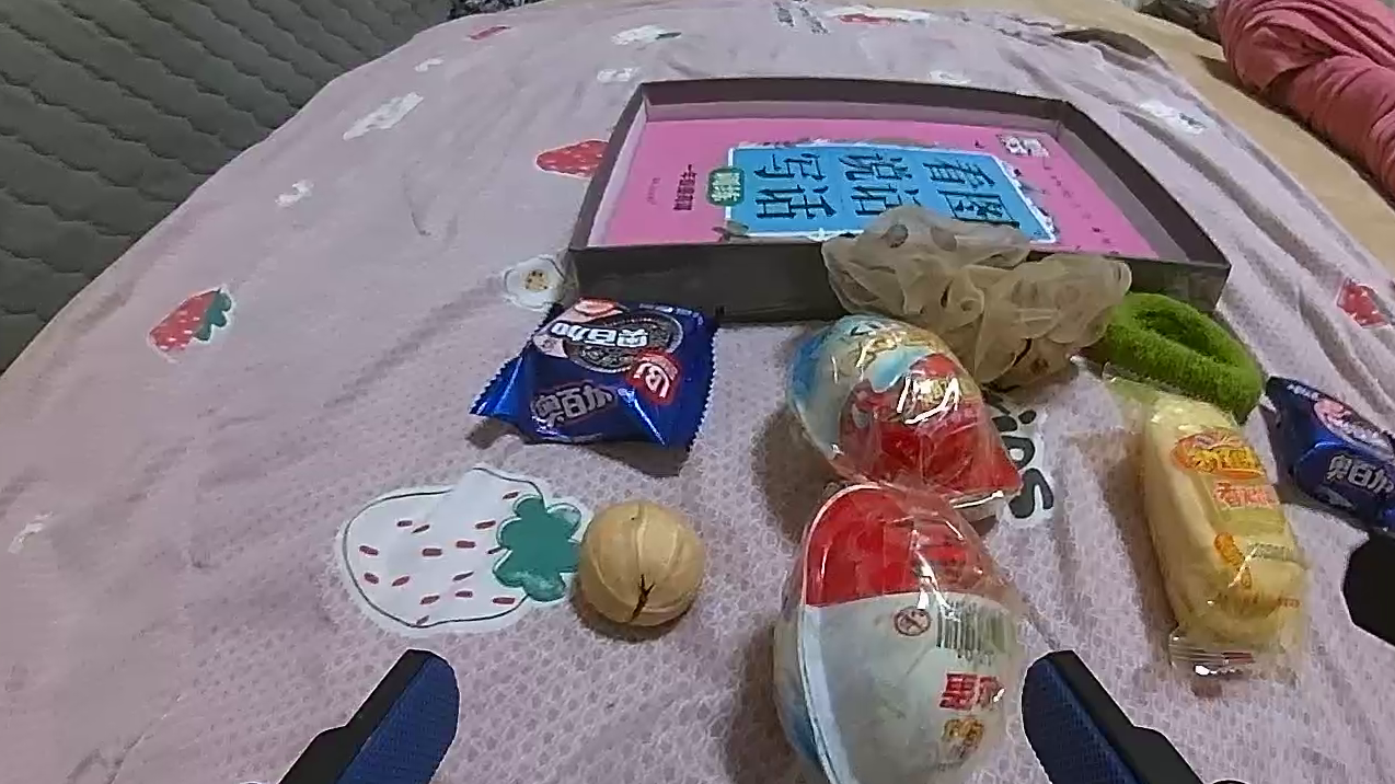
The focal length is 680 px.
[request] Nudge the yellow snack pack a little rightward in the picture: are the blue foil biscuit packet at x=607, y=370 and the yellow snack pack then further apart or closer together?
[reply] Further apart.
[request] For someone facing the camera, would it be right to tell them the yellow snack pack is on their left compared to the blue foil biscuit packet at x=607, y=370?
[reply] Yes.
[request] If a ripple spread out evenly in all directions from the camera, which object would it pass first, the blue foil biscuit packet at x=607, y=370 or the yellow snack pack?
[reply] The yellow snack pack.
